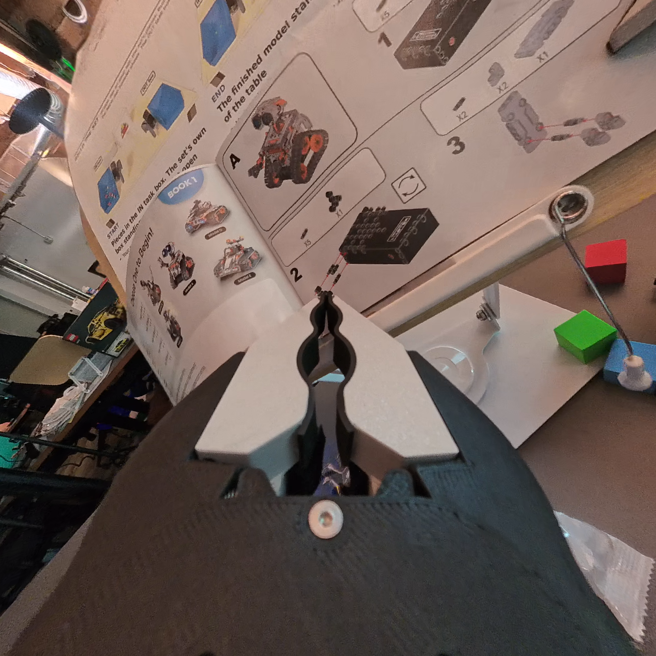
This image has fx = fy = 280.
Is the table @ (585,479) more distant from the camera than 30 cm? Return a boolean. False
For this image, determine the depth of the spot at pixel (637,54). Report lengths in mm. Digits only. 97
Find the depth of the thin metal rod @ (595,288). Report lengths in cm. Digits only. 17.0
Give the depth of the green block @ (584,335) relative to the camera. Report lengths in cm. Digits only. 20.6
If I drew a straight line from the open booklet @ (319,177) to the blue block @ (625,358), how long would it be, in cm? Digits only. 22.3
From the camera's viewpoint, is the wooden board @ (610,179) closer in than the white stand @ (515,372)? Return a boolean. True
